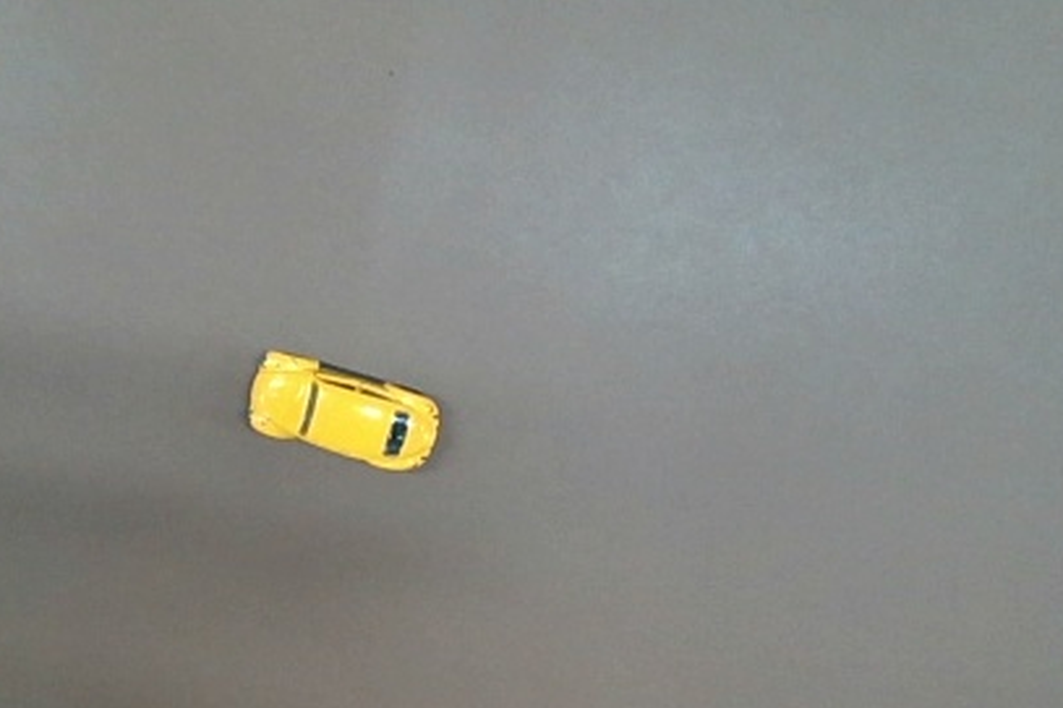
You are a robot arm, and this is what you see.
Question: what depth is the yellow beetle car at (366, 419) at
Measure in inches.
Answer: About 21.3 in.

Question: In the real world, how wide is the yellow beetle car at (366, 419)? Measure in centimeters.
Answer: Around 4.2 cm, I'd say.

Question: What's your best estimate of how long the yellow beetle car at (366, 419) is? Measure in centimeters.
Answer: 10.1 cm, roughly.

